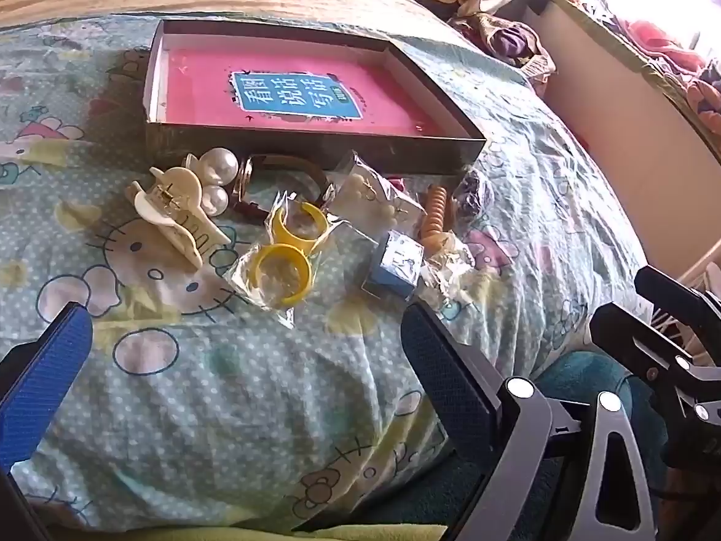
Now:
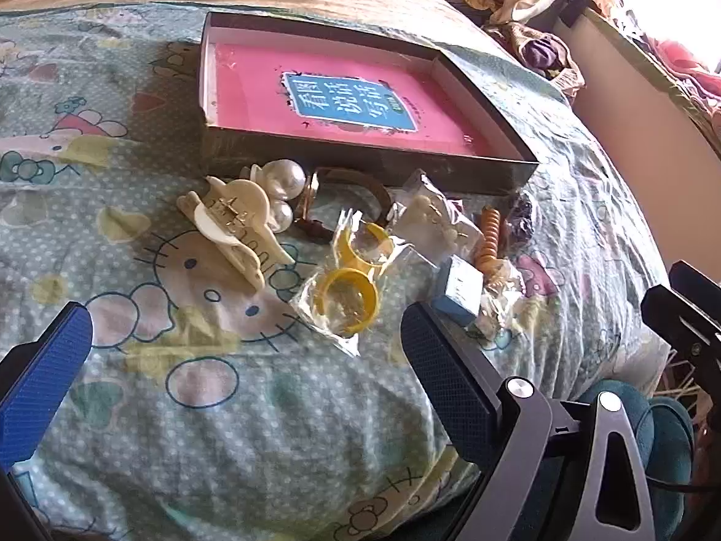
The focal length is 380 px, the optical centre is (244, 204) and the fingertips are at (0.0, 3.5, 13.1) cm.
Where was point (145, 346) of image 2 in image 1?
[96, 321]
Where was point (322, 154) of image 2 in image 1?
[261, 143]
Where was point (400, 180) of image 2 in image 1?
[335, 162]
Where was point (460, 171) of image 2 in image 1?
[404, 152]
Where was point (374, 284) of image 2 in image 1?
[306, 258]
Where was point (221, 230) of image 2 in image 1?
[159, 213]
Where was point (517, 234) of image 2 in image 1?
[463, 208]
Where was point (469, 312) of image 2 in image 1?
[408, 283]
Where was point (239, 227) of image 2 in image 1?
[175, 209]
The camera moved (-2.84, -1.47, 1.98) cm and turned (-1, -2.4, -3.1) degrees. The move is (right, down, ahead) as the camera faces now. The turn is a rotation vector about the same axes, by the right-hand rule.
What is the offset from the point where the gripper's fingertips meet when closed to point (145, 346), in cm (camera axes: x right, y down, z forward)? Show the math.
Same point in image 1: (96, 321)
Lens distortion: noticeable, but triangulation still works here
With the camera's turn undone = (96, 321) rotated by (1, 2.4, 3.1) degrees = (109, 304)
Parallax in y = 304 - 346 = -42 px
Pixels from centre = 304 - 204 = 100 px
Depth = (focal length · move down - pixels from centre · move ahead) / parallax = (380 · (-1.47) - 100 · 1.98) / (-42) = (-558.6 - 198) / (-42) = -756.6 / (-42) = 18.0 cm
Right of the camera ≈ -5.0 cm
Down from the camera ≈ 7.3 cm
Offset = (right, down, depth) - fingertips = (-5.0, 7.3, 18.0) - (0.0, 3.5, 13.1) = (-5.0, 3.8, 4.9) cm
Between the fingers? no
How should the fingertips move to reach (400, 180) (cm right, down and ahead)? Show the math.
Same point in image 1: (335, 162)
Lens distortion: too large to triangulate
Estimated depth ≈ 27.1 cm
Right of the camera ≈ 11.8 cm
Down from the camera ≈ -1.8 cm
Offset = (right, down, depth) - fingertips = (11.8, -1.8, 27.1) - (0.0, 3.5, 13.1) = (11.8, -5.3, 14.0) cm
Between the fingers? no
